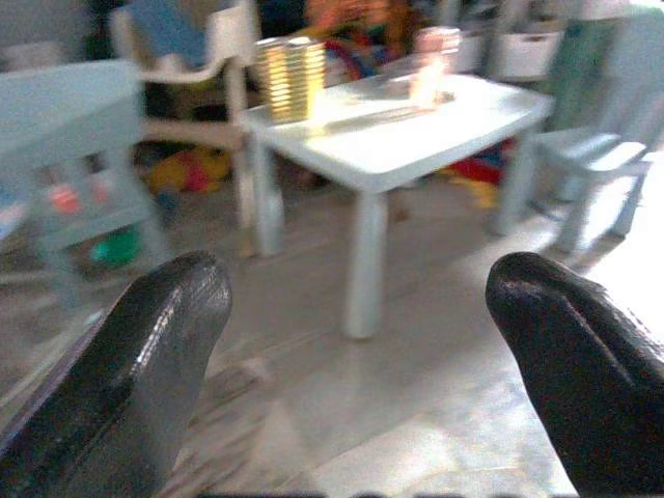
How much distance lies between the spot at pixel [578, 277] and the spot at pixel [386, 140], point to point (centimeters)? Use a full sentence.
The direct distance between the spot at pixel [578, 277] and the spot at pixel [386, 140] works out to 89.4 cm.
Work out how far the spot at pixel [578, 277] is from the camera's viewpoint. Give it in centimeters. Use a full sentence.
From the look of it, the spot at pixel [578, 277] is 7.9 cm from the camera.
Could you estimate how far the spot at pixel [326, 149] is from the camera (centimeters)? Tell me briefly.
The spot at pixel [326, 149] sits 89.9 cm from the camera.
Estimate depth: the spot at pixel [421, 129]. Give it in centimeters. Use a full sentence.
The spot at pixel [421, 129] has a depth from the camera of 98.5 cm.
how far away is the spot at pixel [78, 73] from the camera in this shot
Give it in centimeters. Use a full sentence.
The z-distance from the camera to the spot at pixel [78, 73] is 85.2 cm.
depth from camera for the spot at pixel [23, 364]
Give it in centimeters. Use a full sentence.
Measured from the camera, the spot at pixel [23, 364] is 100.1 cm away.
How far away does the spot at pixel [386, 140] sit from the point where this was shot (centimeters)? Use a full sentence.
From the look of it, the spot at pixel [386, 140] is 93.6 cm from the camera.
